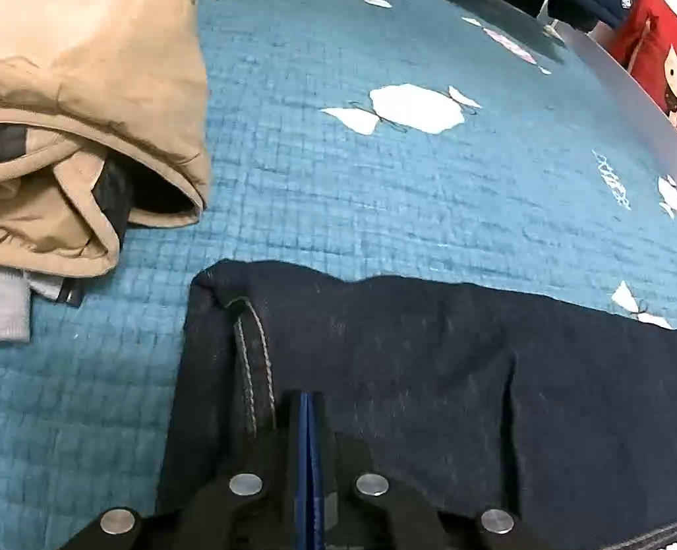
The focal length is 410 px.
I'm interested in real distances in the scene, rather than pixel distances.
The spot at pixel (430, 525) and the spot at pixel (426, 317): distance? -> 105 mm.
dist the spot at pixel (430, 141) to the spot at pixel (242, 235)? -> 179 mm.
Give the depth of the spot at pixel (155, 285) relative to the camera. -> 171 mm.
Distance of the spot at pixel (590, 59) from the lens? -> 697 mm.
Does the spot at pixel (426, 317) or the spot at pixel (430, 525) sit farther from the camera? -> The spot at pixel (426, 317).
depth from camera for the spot at pixel (430, 141) -> 301 mm.
